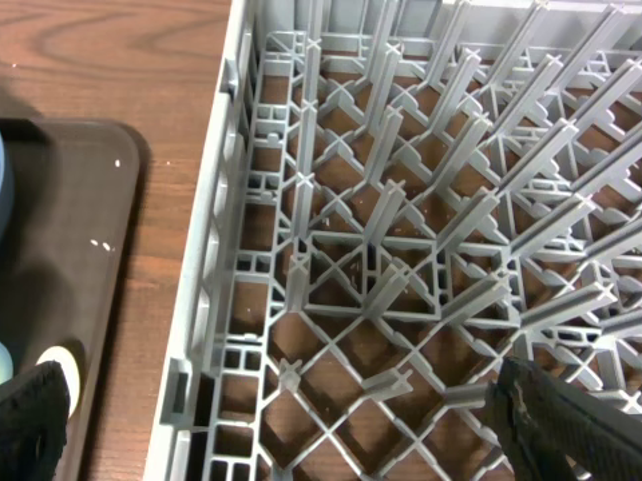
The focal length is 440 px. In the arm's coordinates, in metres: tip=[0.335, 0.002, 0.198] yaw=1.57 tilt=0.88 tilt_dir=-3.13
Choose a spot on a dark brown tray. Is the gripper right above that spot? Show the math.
Dark brown tray: pixel (38, 299)
Going straight down, the gripper lands at: (279, 430)
Gap right in the image ≈ -0.177 m
Gap up in the image ≈ 0.086 m
Image right, in the arm's axes = (cos(yaw), sin(yaw)) = (cos(1.57), sin(1.57)) = (0.001, 1.000)
Image up, in the arm's axes = (-sin(yaw), cos(yaw)) = (-1.000, 0.001)
Move = gap right × image right + gap up × image up = -0.177 × (0.001, 1.000) + 0.086 × (-1.000, 0.001) = (-0.086, -0.177) m
Goal = tip + move = (0.335, 0.002) + (-0.086, -0.177) = (0.249, -0.175) m
Length of the move = √((-0.086)² + (-0.177)²) = 0.197 m
Lined up (within 0.02 m)? 0.197 ≥ 0.02, so no
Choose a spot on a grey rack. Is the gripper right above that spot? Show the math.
Grey rack: pixel (447, 226)
Going straight down, the gripper lands at: (279, 430)
Gap right in the image ≈ 0.115 m
Gap up in the image ≈ 0.127 m
Image right, in the arm's axes = (cos(yaw), sin(yaw)) = (cos(1.57), sin(1.57)) = (0.001, 1.000)
Image up, in the arm's axes = (-sin(yaw), cos(yaw)) = (-1.000, 0.001)
Move = gap right × image right + gap up × image up = 0.115 × (0.001, 1.000) + 0.127 × (-1.000, 0.001) = (-0.127, 0.115) m
Goal = tip + move = (0.335, 0.002) + (-0.127, 0.115) = (0.208, 0.117) m
Length of the move = √((-0.127)² + 0.115²) = 0.171 m
Lined up (within 0.02 m)? 0.171 ≥ 0.02, so no
